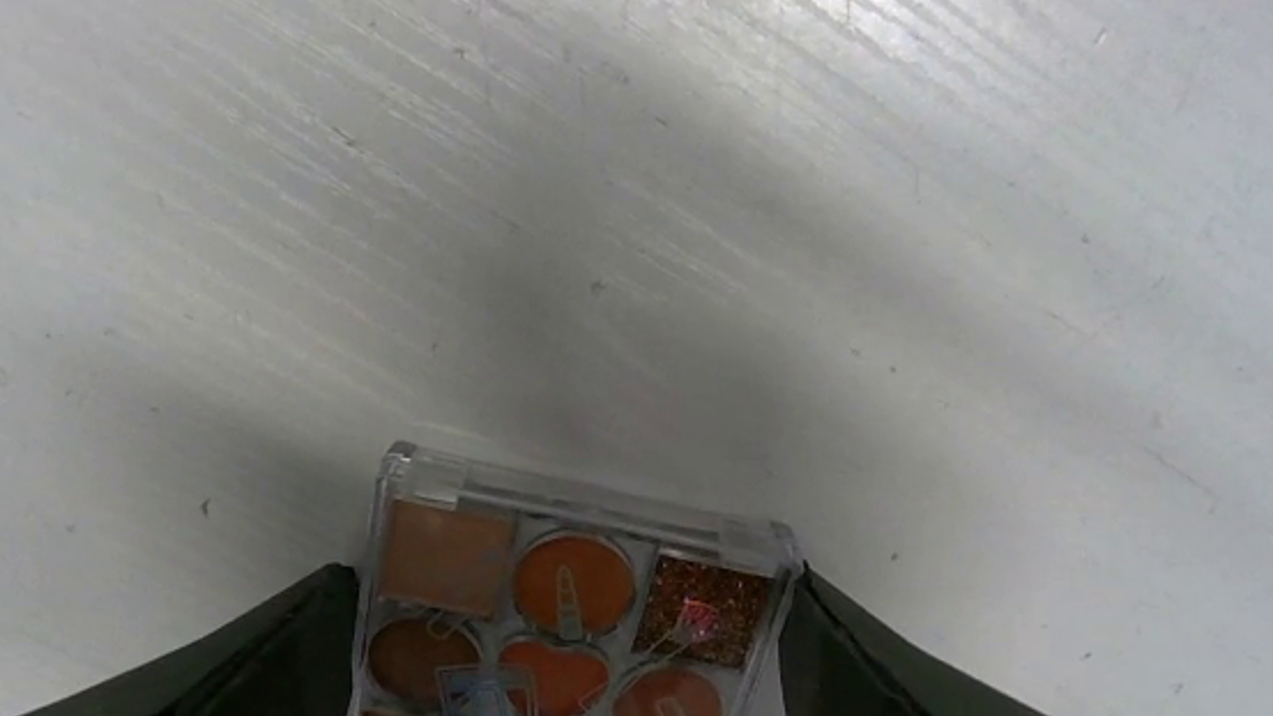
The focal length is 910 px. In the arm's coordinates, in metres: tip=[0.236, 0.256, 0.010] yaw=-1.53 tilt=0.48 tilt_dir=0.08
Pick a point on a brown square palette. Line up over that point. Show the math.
Brown square palette: pixel (565, 638)
Where the gripper would land: (570, 590)
Offset right in the image ≈ 0.000 m
Offset up in the image ≈ -0.006 m
Image right, in the arm's axes = (cos(yaw), sin(yaw)) = (cos(-1.53), sin(-1.53)) = (0.041, -0.999)
Image up, in the arm's axes = (-sin(yaw), cos(yaw)) = (0.999, 0.041)
Move = offset right × image right + offset up × image up = 0.000 × (0.041, -0.999) + (-0.006) × (0.999, 0.041) = (-0.006, 0.000) m
New position = tip + move = (0.236, 0.256) + (-0.006, 0.000) = (0.230, 0.256) m
Length of the move = √((-0.006)² + 0.000²) = 0.006 m
Lined up before the move (within 0.02 m)? 0.006 < 0.02, so yes
